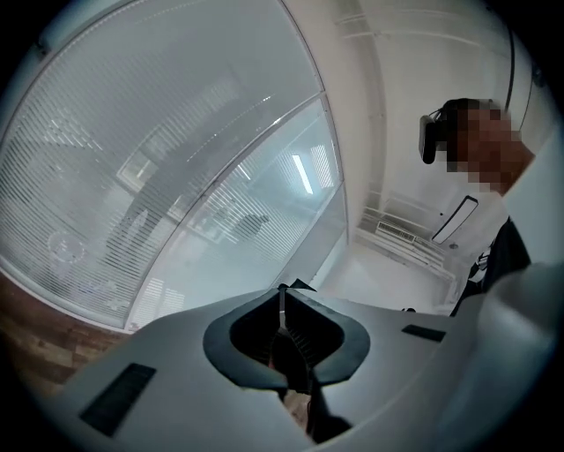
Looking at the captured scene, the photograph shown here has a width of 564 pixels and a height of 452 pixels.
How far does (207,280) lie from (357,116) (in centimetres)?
208.6

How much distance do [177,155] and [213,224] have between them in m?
0.355

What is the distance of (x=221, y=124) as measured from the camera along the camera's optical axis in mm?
465

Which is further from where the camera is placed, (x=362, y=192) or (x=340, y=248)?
(x=340, y=248)

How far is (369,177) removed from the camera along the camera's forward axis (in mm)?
2138

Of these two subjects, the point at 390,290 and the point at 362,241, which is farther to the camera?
the point at 362,241

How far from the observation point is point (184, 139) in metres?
0.398

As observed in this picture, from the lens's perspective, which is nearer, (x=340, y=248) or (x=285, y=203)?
(x=285, y=203)

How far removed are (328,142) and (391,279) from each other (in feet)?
10.776

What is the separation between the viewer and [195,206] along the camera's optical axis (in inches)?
20.92

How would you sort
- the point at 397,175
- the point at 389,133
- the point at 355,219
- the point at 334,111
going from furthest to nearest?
the point at 355,219, the point at 397,175, the point at 389,133, the point at 334,111

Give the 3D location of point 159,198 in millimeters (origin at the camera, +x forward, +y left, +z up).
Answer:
(416, 482, 109)

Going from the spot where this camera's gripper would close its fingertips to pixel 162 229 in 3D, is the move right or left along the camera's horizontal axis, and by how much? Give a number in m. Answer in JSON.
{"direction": "left", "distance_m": 0.519}

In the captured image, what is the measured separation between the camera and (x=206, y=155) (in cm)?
48.4

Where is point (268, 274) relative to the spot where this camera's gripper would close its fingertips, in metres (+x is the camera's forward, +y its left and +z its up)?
(1.025, 0.121, -0.386)

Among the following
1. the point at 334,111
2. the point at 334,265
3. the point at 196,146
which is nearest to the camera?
the point at 196,146

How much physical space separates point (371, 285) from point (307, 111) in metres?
3.400

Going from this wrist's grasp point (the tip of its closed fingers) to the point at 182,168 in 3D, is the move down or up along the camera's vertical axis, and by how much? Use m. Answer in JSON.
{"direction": "up", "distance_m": 0.284}

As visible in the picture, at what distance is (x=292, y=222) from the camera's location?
1069 mm

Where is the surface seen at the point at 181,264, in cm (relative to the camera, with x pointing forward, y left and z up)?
(57.3, 51.2, -19.9)

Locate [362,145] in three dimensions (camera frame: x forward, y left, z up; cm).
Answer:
(146.6, -109.6, 108.2)

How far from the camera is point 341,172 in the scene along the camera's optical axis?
1.334 meters

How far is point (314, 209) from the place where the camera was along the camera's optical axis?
4.047ft

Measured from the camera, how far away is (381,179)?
1990mm

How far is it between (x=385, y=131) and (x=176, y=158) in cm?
227.3

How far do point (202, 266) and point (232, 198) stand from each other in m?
0.415

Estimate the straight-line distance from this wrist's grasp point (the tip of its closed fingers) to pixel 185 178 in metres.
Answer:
0.588
